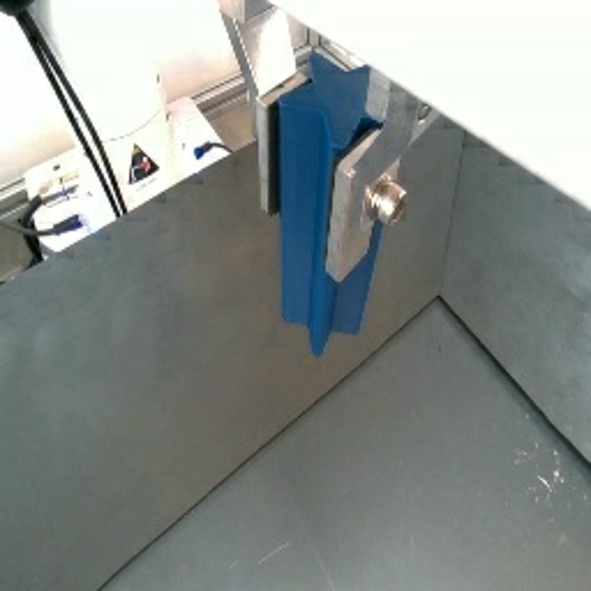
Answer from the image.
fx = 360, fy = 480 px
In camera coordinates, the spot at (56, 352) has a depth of 28.6 cm.
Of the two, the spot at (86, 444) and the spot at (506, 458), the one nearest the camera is the spot at (86, 444).
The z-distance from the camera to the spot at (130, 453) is 31.5 cm.
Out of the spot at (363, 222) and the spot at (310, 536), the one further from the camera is the spot at (310, 536).
